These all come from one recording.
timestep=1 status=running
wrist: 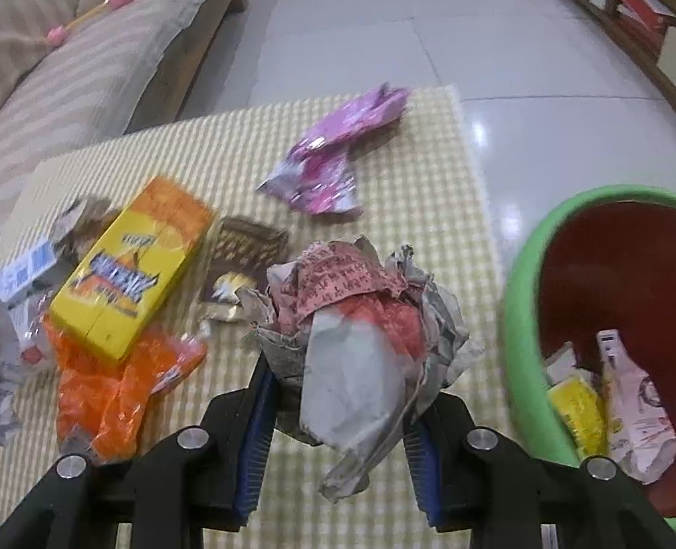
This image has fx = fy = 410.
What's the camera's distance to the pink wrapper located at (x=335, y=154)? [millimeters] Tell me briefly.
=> 314 millimetres or so.
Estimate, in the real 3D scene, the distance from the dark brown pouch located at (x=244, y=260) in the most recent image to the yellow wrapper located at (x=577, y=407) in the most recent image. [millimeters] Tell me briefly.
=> roughly 324 millimetres
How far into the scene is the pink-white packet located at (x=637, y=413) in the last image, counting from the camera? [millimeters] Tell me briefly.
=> Roughly 293 millimetres.
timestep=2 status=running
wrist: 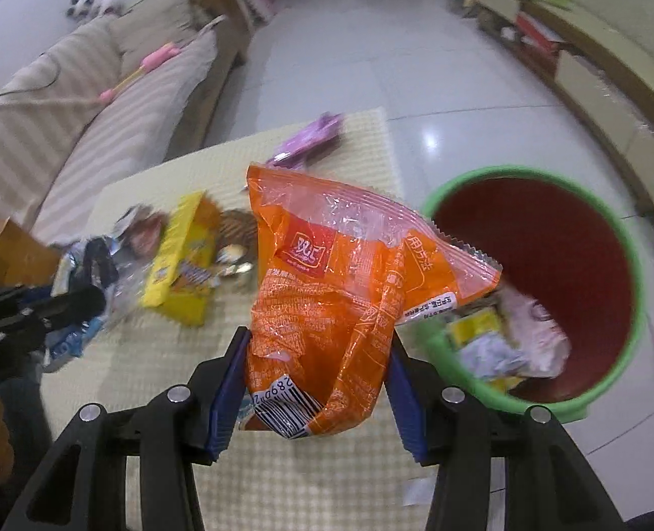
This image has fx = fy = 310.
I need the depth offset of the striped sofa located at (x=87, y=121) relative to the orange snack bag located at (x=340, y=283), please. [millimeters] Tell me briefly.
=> The striped sofa located at (x=87, y=121) is farther by 851 millimetres.
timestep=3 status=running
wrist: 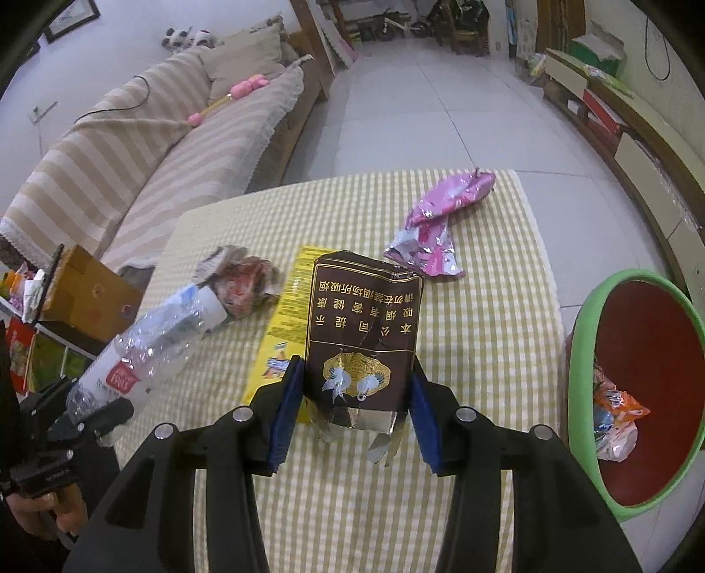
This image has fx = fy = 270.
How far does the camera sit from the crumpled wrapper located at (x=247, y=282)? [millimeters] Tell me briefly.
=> About 242 millimetres from the camera.
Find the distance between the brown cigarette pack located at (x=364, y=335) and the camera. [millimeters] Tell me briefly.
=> Somewhere near 112 millimetres.
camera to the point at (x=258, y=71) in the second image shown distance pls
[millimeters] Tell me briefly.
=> Looks like 1557 millimetres.
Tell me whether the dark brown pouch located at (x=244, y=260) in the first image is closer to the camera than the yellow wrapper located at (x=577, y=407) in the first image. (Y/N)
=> Y
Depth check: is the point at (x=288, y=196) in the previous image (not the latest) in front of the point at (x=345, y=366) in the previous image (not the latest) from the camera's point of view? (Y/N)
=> N
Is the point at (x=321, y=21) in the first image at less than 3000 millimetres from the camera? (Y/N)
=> Y
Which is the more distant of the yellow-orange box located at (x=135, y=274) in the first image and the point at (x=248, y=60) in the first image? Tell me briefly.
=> The point at (x=248, y=60) in the first image is farther.
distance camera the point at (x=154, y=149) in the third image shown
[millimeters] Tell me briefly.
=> I'd estimate 808 millimetres.
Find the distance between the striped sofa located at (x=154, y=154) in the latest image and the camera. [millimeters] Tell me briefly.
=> 818 millimetres.
